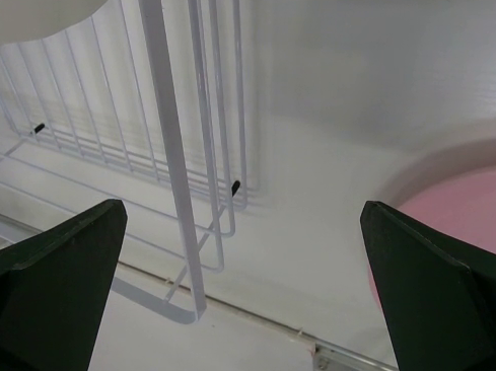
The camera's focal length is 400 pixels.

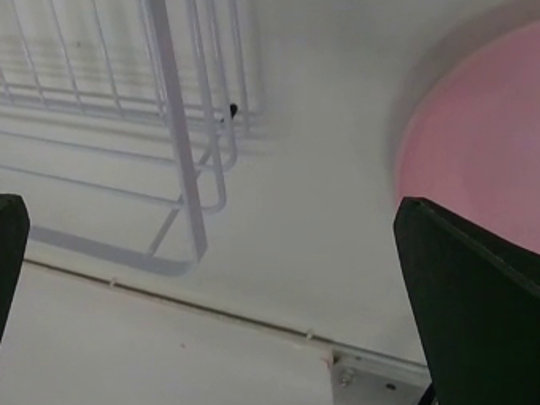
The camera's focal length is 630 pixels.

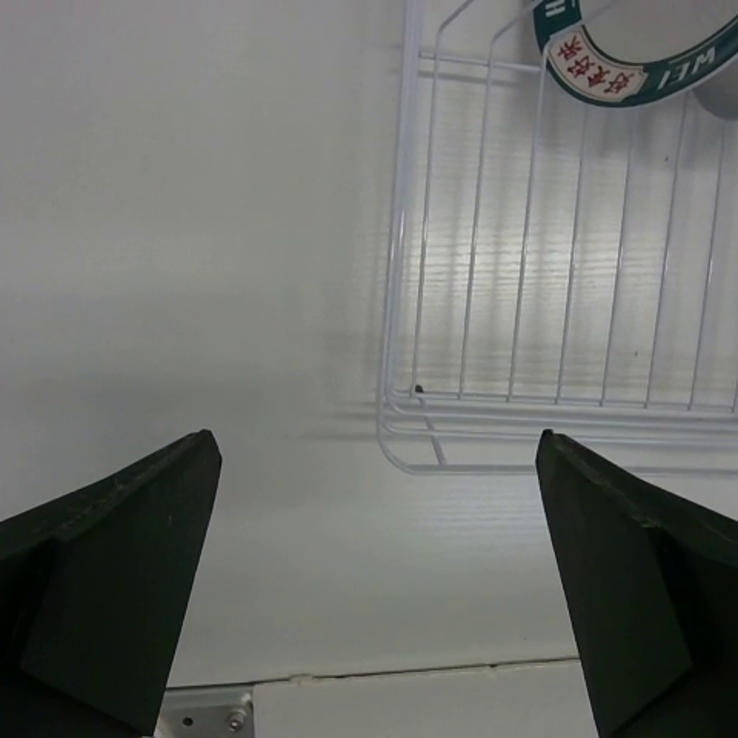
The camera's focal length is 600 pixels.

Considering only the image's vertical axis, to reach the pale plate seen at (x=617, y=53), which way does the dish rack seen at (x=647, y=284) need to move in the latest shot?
up
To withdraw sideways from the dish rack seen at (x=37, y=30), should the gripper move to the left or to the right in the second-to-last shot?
right
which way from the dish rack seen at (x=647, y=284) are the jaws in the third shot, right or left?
left
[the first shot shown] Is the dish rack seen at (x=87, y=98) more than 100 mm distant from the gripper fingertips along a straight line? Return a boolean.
true
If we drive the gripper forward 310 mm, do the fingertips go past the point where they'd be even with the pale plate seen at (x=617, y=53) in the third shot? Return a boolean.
true
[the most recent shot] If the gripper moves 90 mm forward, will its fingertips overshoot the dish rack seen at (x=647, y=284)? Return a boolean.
false
